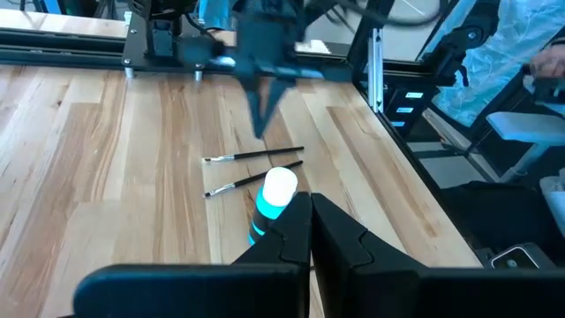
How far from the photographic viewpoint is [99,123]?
0.374 metres

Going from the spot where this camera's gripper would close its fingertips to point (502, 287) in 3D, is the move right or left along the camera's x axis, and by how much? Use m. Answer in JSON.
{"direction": "right", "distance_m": 0.017}

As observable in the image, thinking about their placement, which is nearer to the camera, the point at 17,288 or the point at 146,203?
the point at 17,288

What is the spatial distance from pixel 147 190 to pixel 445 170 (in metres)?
1.945

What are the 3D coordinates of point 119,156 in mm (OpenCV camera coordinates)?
(-199, -5, 344)

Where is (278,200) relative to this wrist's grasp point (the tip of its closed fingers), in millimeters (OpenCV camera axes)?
(-15, 14, 132)

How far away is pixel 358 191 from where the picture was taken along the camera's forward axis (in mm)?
386

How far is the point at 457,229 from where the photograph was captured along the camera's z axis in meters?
0.375

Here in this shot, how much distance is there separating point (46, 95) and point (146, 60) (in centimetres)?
14.4

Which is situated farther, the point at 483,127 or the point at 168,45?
the point at 483,127

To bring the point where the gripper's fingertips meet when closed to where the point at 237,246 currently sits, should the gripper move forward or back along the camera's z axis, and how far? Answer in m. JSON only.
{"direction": "forward", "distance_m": 0.187}

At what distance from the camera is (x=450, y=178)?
1.796m

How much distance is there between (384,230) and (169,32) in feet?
1.395

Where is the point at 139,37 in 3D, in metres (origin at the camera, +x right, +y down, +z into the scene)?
(-0.252, -0.214, 0.491)

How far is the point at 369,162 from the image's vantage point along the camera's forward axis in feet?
1.420

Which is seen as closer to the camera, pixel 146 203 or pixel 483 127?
pixel 146 203

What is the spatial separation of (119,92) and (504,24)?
2211mm

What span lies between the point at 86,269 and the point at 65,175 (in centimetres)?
12.0

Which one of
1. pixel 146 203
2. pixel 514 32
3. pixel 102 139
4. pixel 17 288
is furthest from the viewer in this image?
pixel 514 32

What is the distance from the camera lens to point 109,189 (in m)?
0.310

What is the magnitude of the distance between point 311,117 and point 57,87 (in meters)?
0.377

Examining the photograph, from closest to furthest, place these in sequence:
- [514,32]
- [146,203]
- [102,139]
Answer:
[146,203] < [102,139] < [514,32]

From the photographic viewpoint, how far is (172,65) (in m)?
0.464

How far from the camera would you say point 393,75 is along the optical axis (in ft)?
2.016

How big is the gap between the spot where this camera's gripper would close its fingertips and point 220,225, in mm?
221

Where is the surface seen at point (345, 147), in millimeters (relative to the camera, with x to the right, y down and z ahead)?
(95, -20, 443)

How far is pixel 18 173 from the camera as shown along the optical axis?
30.0 centimetres
